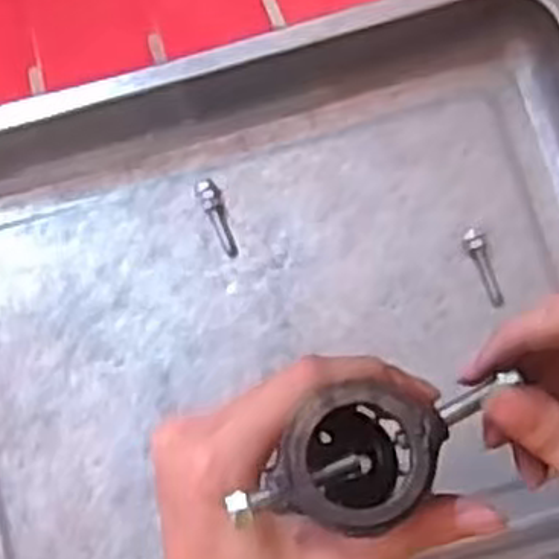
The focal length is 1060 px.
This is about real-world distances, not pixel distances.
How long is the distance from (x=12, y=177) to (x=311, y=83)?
167mm

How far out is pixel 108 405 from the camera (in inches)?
21.35

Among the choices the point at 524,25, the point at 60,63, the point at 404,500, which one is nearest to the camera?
the point at 404,500

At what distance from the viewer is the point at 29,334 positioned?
55.3 cm

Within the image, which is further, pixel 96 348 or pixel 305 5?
pixel 305 5

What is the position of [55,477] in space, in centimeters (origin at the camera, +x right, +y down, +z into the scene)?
(-11.4, 10.1, 53.5)

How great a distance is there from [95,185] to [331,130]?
0.424ft

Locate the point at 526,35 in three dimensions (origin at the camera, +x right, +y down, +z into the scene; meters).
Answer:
(0.126, -0.124, 0.546)

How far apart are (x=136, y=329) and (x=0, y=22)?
0.20 meters

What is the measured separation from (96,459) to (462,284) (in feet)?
0.68

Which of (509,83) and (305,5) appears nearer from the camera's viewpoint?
(509,83)

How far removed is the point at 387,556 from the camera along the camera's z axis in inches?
14.07

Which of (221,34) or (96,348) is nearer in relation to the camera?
(96,348)

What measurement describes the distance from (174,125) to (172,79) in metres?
0.04

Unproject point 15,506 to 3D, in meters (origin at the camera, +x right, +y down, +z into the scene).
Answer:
(-0.134, 0.115, 0.531)

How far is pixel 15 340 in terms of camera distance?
21.73 inches

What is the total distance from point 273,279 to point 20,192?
0.14 m

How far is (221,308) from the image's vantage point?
1.805ft

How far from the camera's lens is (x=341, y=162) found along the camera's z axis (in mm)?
565

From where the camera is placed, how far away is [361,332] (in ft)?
1.78

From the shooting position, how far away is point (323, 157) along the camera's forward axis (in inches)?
22.21

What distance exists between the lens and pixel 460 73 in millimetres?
570

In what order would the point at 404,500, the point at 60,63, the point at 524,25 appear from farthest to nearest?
the point at 60,63, the point at 524,25, the point at 404,500
